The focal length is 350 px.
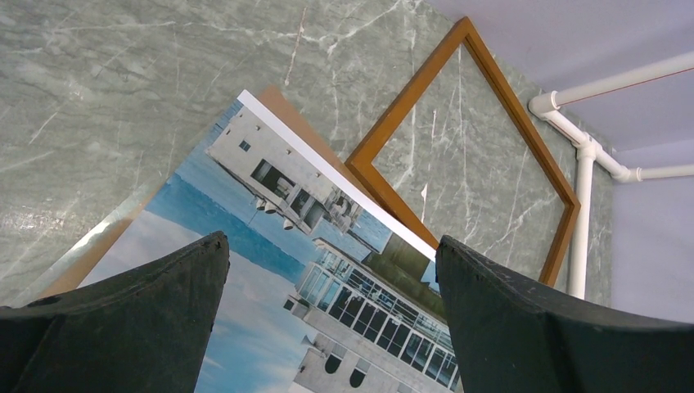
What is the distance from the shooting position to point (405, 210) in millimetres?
445

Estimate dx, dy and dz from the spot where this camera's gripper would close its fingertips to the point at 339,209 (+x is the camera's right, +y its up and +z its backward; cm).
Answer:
(-0.2, 0.6, -25.3)

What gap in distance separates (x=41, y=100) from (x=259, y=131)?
0.173 metres

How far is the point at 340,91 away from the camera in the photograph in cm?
42.5

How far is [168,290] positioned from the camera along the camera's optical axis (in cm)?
9.9

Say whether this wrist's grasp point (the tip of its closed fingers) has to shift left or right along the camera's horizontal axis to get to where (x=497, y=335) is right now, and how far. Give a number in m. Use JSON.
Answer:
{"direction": "right", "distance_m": 0.044}

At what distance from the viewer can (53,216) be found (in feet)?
0.880

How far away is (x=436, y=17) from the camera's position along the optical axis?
1.751ft

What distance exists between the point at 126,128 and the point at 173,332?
261 millimetres

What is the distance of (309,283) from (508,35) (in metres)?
0.508

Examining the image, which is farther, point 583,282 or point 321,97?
point 583,282

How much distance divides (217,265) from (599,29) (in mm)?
650

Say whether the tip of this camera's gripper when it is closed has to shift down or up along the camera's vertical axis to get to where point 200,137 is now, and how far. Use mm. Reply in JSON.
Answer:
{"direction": "up", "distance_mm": 76}

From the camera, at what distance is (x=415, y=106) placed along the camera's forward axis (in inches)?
19.38

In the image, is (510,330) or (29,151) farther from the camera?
(29,151)

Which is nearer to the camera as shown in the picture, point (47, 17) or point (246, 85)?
point (47, 17)

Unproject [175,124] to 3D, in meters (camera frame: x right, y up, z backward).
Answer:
(-0.156, 0.068, -0.321)

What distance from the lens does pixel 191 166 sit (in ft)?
1.059

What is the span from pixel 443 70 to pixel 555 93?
0.761 ft

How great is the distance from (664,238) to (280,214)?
2.855ft

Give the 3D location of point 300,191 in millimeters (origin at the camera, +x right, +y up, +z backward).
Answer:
(-48, 8, -379)

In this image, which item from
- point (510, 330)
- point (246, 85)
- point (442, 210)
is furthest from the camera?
point (442, 210)

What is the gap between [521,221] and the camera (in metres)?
0.609

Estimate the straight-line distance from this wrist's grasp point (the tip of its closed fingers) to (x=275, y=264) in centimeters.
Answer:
22.3

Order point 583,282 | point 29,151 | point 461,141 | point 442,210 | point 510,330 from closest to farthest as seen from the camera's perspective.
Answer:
1. point 510,330
2. point 29,151
3. point 442,210
4. point 461,141
5. point 583,282

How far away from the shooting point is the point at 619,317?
6.7 centimetres

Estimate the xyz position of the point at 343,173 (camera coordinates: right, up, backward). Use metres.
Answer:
(-0.003, 0.029, -0.409)
